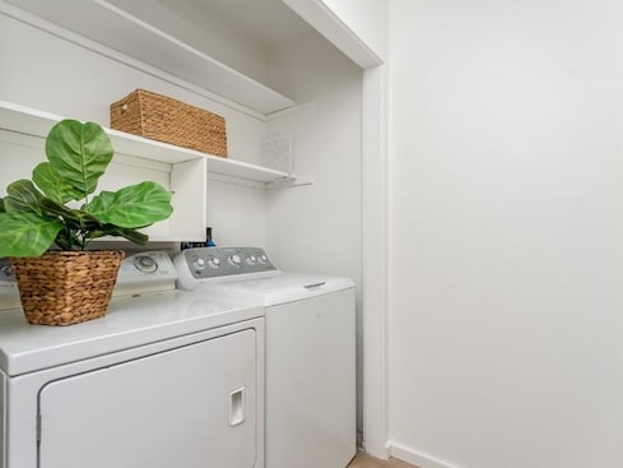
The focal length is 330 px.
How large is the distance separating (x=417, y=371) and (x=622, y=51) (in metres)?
1.56

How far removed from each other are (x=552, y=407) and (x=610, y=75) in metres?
1.31

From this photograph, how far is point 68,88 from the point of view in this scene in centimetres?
137

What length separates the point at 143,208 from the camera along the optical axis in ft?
2.80

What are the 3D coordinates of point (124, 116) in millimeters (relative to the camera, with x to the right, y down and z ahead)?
(-812, -505, 1408)

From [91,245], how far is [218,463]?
3.20ft

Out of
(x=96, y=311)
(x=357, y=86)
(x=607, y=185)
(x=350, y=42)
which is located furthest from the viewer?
(x=357, y=86)

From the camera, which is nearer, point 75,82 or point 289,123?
point 75,82

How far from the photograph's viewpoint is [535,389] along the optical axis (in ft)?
4.51

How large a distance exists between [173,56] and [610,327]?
217 cm

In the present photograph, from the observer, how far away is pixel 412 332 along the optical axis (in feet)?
5.54

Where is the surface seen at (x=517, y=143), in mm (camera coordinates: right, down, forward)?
(887, -388, 1434)

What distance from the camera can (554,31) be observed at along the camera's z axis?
4.50 ft

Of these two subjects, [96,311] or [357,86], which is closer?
[96,311]

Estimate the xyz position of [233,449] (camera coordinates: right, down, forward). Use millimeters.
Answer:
(-247, 680, 1012)

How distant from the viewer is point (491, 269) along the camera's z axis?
149cm

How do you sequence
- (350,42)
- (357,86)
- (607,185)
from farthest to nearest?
1. (357,86)
2. (350,42)
3. (607,185)

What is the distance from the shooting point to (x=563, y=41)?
4.44 feet

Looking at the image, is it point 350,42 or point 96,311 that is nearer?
point 96,311

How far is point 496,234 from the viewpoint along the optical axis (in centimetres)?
148

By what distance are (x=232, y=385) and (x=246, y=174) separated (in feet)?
4.15

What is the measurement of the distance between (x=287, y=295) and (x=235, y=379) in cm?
36

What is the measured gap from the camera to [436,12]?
166 centimetres
